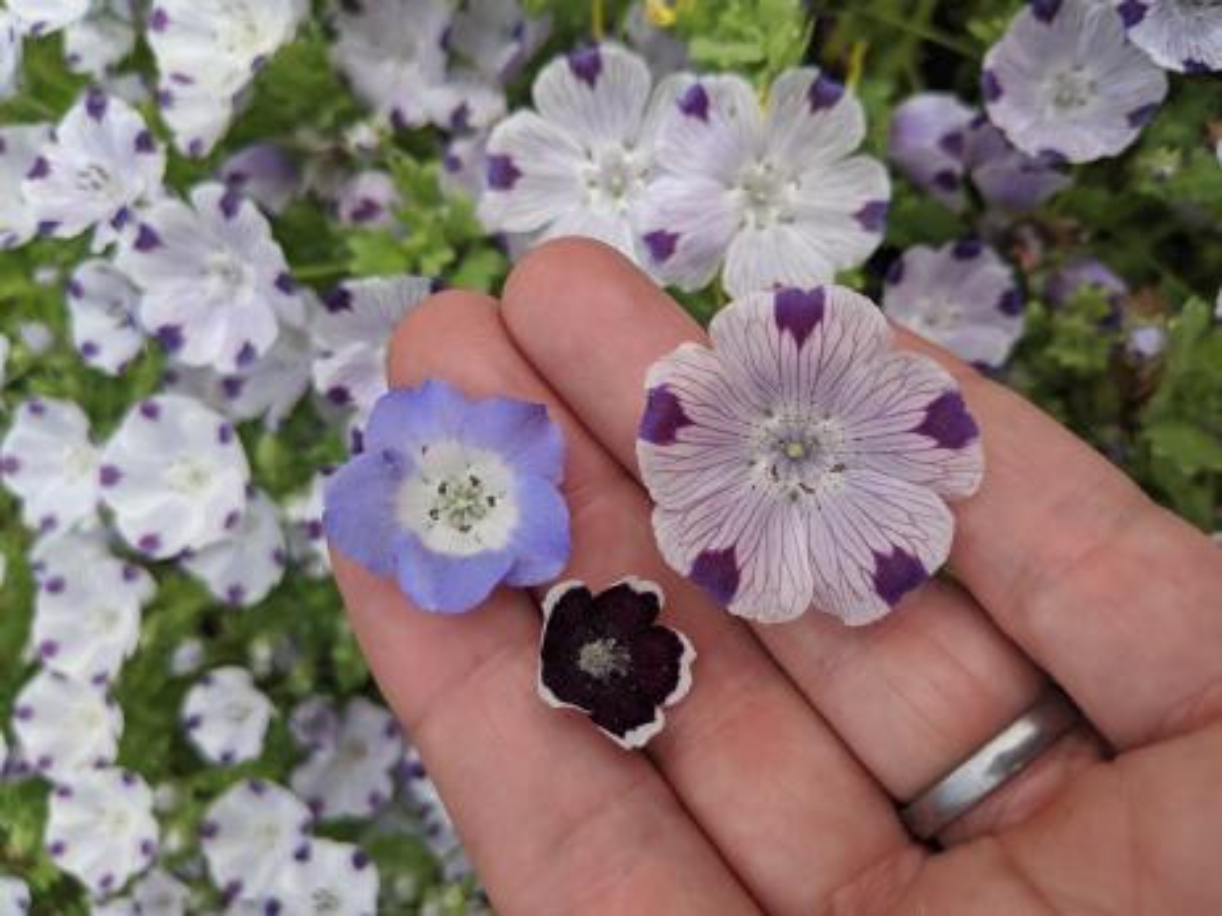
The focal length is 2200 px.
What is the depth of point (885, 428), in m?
0.225
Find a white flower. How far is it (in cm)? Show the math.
Position in the image: (761, 186)
Edge pixels: (640, 217), (877, 162)
Size in pixels = √((877 − 640)² + (217 − 162)²) = 243 px
Physical size ≈ 2.8 cm
Distance = focal length × physical size / size in pixels = 2200 × 2.8 / 243 = 25.3 cm
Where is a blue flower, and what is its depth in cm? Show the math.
Position in the image: (452, 497)
Edge pixels: (325, 494), (563, 502)
Size in pixels = √((563 − 325)² + (502 − 494)²) = 238 px
Physical size ≈ 2.5 cm
Distance = focal length × physical size / size in pixels = 2200 × 2.5 / 238 = 23.1 cm
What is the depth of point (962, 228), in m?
0.272
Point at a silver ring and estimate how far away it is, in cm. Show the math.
Position in the image: (991, 766)
Edge pixels: (909, 830), (1070, 703)
Size in pixels = √((1070 − 909)² + (830 − 703)²) = 205 px
Physical size ≈ 2.1 cm
Distance = focal length × physical size / size in pixels = 2200 × 2.1 / 205 = 22.5 cm
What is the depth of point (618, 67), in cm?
25.7
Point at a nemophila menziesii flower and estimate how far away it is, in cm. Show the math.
Position in the image: (806, 458)
Edge pixels: (674, 352), (938, 566)
Size in pixels = √((938 − 674)² + (566 − 352)²) = 340 px
Physical size ≈ 3.5 cm
Distance = focal length × physical size / size in pixels = 2200 × 3.5 / 340 = 22.6 cm
